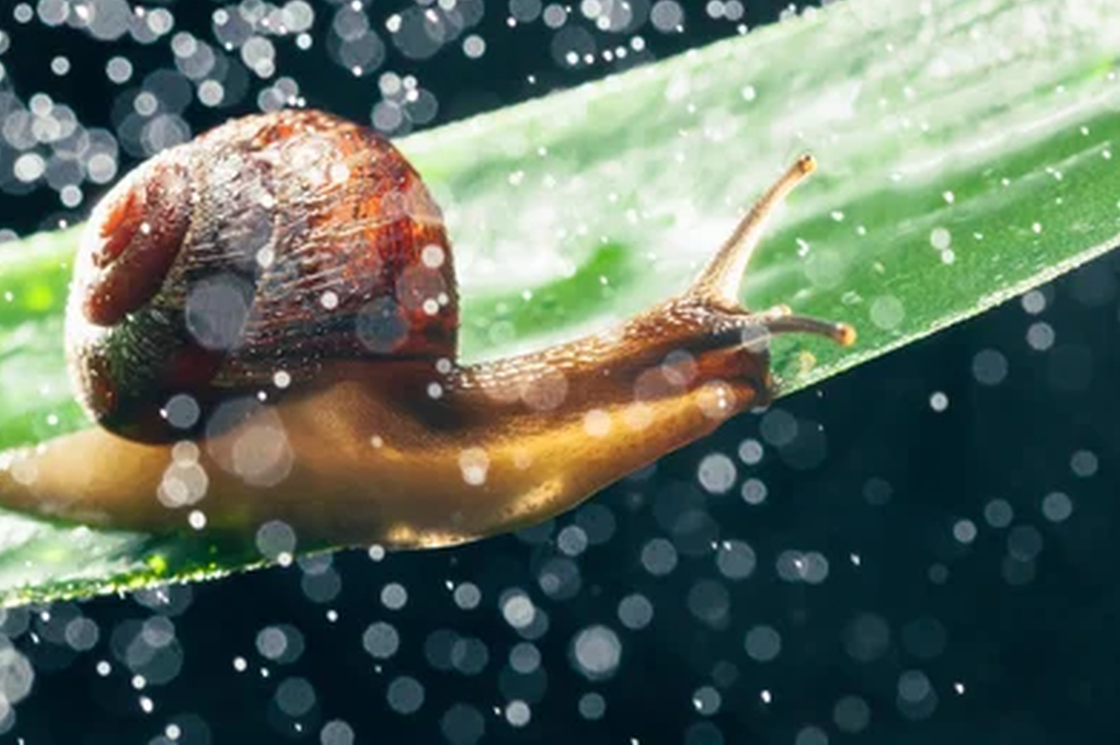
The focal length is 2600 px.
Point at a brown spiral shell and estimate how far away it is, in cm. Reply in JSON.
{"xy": [256, 270], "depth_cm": 13.3}
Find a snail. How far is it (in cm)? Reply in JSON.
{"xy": [350, 359], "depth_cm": 13.4}
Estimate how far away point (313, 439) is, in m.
0.134
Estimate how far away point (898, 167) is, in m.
0.128
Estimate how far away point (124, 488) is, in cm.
13.0
